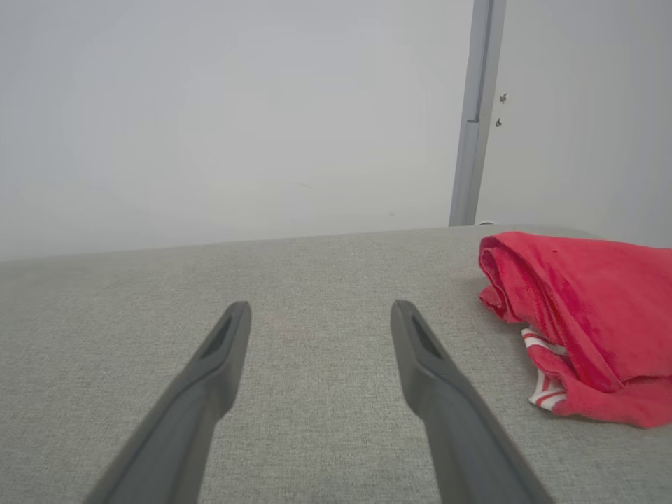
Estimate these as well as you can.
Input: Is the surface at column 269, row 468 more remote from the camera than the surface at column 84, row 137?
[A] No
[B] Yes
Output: [A] No
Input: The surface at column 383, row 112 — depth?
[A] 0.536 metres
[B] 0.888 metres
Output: [A] 0.536 metres
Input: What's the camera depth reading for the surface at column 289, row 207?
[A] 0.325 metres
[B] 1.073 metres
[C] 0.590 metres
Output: [C] 0.590 metres
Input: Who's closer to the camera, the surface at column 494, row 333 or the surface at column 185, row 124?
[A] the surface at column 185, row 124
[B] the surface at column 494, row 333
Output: [B] the surface at column 494, row 333
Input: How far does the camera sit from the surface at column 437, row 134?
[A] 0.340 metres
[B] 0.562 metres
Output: [B] 0.562 metres
